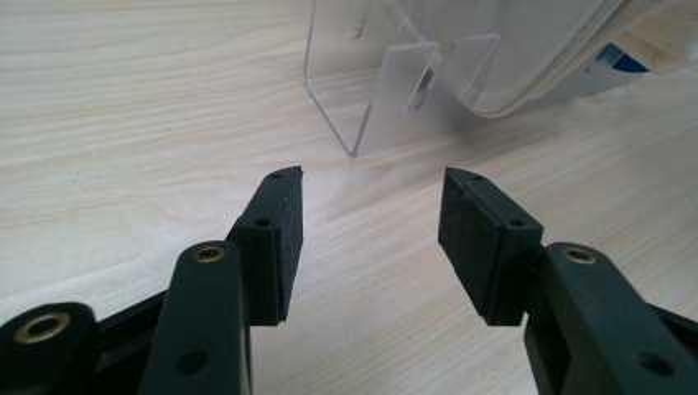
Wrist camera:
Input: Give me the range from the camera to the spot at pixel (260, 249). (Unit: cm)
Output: 7.8
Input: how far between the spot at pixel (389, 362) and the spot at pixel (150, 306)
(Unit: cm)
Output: 9.8
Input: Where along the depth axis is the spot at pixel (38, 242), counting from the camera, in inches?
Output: 5.3
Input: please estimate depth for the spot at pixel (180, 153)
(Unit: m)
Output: 0.172
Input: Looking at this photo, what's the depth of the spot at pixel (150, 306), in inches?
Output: 2.7
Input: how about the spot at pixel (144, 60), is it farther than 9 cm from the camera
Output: Yes.
